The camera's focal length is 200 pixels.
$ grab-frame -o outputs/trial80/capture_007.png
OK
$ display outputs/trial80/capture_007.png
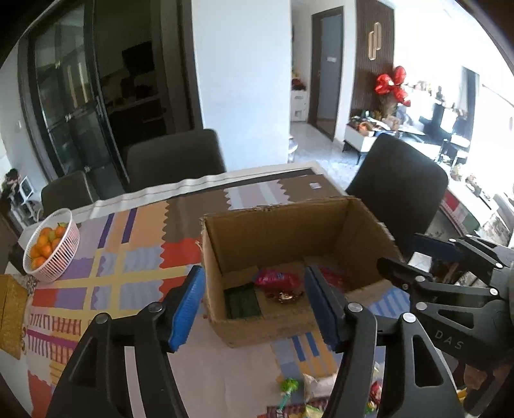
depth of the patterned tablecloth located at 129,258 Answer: roughly 39.2 cm
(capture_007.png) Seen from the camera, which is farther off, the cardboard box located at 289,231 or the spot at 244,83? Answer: the spot at 244,83
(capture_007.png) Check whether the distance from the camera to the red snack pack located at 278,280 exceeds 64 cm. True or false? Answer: false
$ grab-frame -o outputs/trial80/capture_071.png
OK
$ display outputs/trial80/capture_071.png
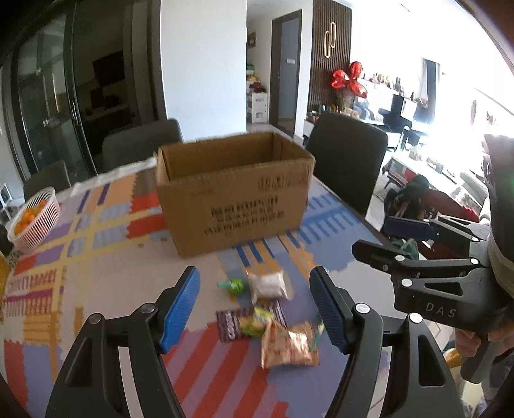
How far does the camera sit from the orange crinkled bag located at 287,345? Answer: roughly 19.5 cm
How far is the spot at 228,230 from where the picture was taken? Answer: roughly 31.6 cm
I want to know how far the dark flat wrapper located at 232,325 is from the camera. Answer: roughly 24.0 cm
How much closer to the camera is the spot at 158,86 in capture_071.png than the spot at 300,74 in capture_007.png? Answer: 188.2 cm
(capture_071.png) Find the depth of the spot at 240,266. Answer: roughly 32.3 cm
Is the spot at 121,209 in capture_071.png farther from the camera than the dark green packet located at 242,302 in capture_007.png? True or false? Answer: true
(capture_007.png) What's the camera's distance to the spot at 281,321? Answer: roughly 17.6 cm
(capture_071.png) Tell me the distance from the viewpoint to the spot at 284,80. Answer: roughly 295.9 cm
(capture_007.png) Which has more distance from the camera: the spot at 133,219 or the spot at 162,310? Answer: the spot at 133,219
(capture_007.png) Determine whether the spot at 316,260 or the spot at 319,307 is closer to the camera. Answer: the spot at 319,307
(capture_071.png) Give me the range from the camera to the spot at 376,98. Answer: roughly 259.2 cm
